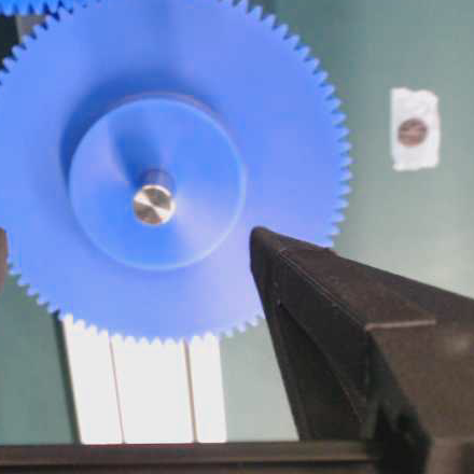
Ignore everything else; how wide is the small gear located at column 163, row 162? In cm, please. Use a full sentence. The true width of the small gear located at column 163, row 162 is 5.7 cm.
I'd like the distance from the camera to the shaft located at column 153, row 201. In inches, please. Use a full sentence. Measured from the camera, the shaft located at column 153, row 201 is 7.8 in away.
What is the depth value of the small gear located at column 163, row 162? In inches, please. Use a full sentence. In camera coordinates, the small gear located at column 163, row 162 has a depth of 8.4 in.
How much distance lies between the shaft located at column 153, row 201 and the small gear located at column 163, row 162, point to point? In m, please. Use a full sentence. The Euclidean distance from the shaft located at column 153, row 201 to the small gear located at column 163, row 162 measures 0.020 m.
